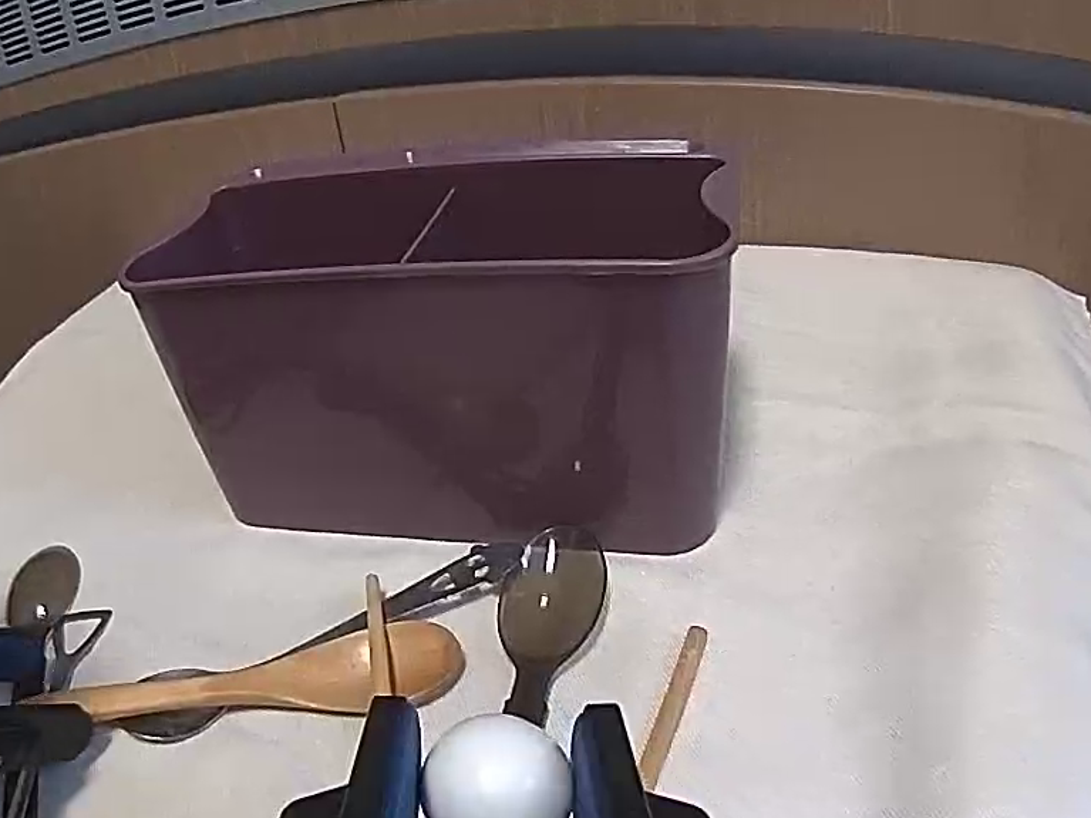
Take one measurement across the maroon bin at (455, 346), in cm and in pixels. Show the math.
Real size: about 13.1 cm
Opposite edges: (417, 535), (434, 151)
Apparent size = sqrt((434 - 417)^2 + (535 - 151)^2) = 384 px
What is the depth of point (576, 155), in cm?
26.9
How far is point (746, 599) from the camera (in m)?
0.256
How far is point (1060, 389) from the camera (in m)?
0.288
